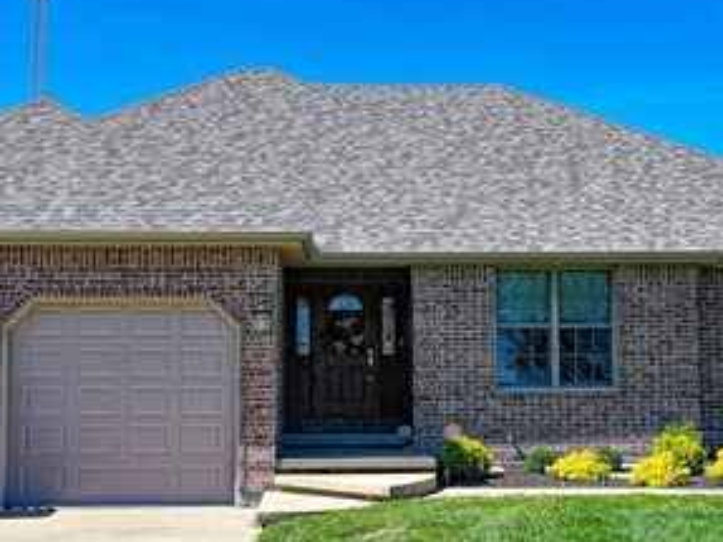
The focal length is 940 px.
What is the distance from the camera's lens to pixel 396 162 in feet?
53.3

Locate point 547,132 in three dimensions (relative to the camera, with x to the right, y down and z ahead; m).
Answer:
(3.42, -2.52, 17.40)

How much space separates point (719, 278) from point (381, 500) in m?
6.84

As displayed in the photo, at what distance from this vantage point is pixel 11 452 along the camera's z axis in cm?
1139

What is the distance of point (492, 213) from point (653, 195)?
2.90 m

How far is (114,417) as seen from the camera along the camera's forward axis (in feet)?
37.5

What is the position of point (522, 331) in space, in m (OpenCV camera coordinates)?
(2.34, 0.89, 13.57)

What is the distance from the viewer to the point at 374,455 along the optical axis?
12588 millimetres

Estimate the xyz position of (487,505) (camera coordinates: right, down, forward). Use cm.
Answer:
(132, 246, 971)

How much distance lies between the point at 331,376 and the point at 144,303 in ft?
12.6

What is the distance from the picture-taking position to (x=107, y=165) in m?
14.0

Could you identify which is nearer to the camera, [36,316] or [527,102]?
[36,316]

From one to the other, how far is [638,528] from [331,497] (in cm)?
372

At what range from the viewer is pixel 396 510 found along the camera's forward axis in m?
9.65

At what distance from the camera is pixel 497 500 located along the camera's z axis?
32.9 ft

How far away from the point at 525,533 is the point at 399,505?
81.6 inches

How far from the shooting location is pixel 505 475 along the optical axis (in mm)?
12477

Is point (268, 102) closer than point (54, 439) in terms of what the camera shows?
No

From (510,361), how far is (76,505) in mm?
6225

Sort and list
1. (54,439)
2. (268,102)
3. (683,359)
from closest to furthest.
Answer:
(54,439) < (683,359) < (268,102)

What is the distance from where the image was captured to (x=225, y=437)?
37.4 ft

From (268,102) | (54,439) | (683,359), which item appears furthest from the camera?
(268,102)
